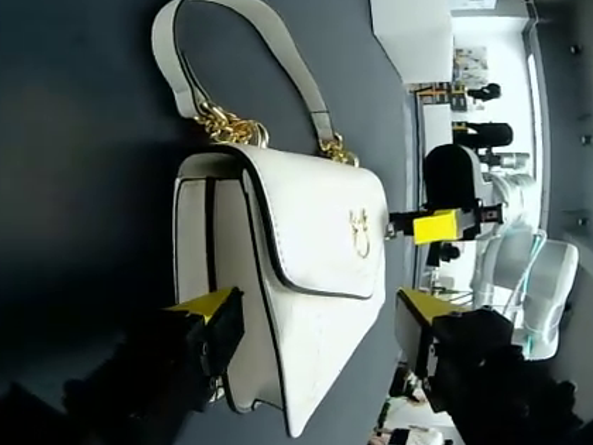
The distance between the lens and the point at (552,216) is 3391 millimeters.
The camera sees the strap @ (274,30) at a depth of 174 millimeters.
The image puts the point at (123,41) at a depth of 95 millimeters.
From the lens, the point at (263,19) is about 165 millimeters away.
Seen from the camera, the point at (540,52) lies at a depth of 3043 millimeters.
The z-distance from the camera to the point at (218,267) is 132 millimeters.
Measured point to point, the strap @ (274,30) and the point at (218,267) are 158 millimeters apart.
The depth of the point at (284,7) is 200 millimeters.
